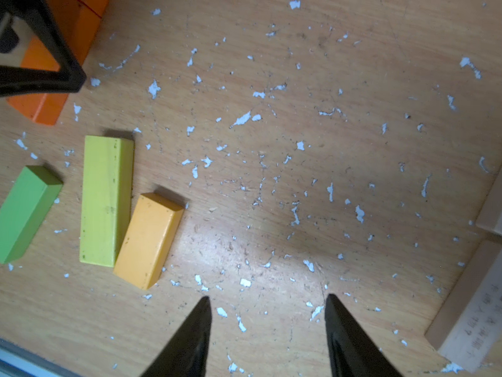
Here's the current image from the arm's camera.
What is the longest dimension of the yellow-orange block at pixel (149, 240)?
The longest side of the yellow-orange block at pixel (149, 240) is approximately 63 mm.
Need depth of the yellow-green block at pixel (107, 200) from the camera.
The yellow-green block at pixel (107, 200) lies at roughly 154 mm from the camera.
Measure the yellow-green block at pixel (107, 200) for me, longest side.
Judging from the image, the yellow-green block at pixel (107, 200) is about 89 mm long.
I'd like the distance from the camera to the green block at pixel (22, 213).
Seen from the camera, the green block at pixel (22, 213) lies at a depth of 165 mm.
